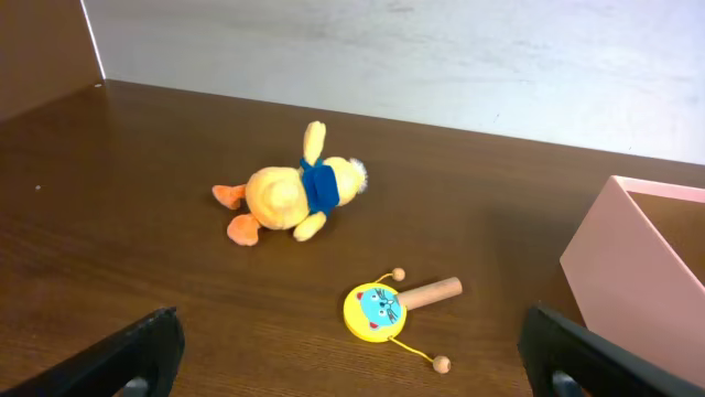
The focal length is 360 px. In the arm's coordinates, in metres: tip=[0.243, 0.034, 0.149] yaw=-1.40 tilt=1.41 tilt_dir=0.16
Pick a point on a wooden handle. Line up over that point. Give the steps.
Wooden handle: pixel (414, 298)
Where the gripper would land: below the image
Error right in the image ≈ 0.066 m
Error up in the image ≈ 0.134 m
Image right, in the arm's axes = (cos(yaw), sin(yaw)) = (cos(-1.40), sin(-1.40)) = (0.170, -0.985)
Image up, in the arm's axes = (-sin(yaw), cos(yaw)) = (0.985, 0.170)
Move = error right * image right + error up * image up = 0.066 * (0.170, -0.985) + 0.134 * (0.985, 0.170) = (0.143, -0.042) m
Target = tip + move = (0.243, 0.034) + (0.143, -0.042) = (0.386, -0.008) m
Length of the move = sqrt(0.143^2 + (-0.042)^2) = 0.149 m
Lined up before moving (within 0.02 m)? 0.149 >= 0.02, so no
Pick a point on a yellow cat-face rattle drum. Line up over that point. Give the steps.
Yellow cat-face rattle drum: pixel (376, 307)
Where the gripper would land: below the image
Error right in the image ≈ 0.033 m
Error up in the image ≈ 0.122 m
Image right, in the arm's axes = (cos(yaw), sin(yaw)) = (cos(-1.40), sin(-1.40)) = (0.170, -0.985)
Image up, in the arm's axes = (-sin(yaw), cos(yaw)) = (0.985, 0.170)
Move = error right * image right + error up * image up = 0.033 * (0.170, -0.985) + 0.122 * (0.985, 0.170) = (0.126, -0.012) m
Target = tip + move = (0.243, 0.034) + (0.126, -0.012) = (0.369, 0.022) m
Length of the move = sqrt(0.126^2 + (-0.012)^2) = 0.127 m
Lined up before moving (within 0.02 m)? 0.127 >= 0.02, so no
